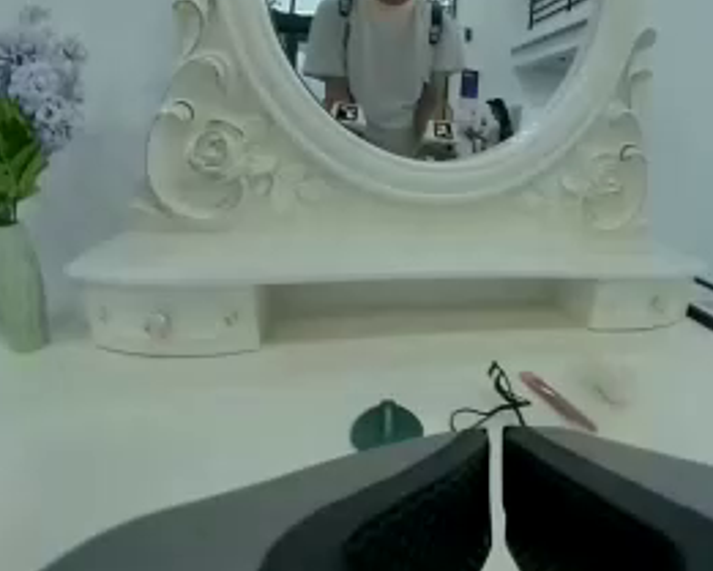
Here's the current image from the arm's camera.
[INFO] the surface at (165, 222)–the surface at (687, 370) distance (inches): 24.2
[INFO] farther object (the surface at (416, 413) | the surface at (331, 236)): surface at (331, 236)
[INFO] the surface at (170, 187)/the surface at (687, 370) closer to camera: surface at (687, 370)
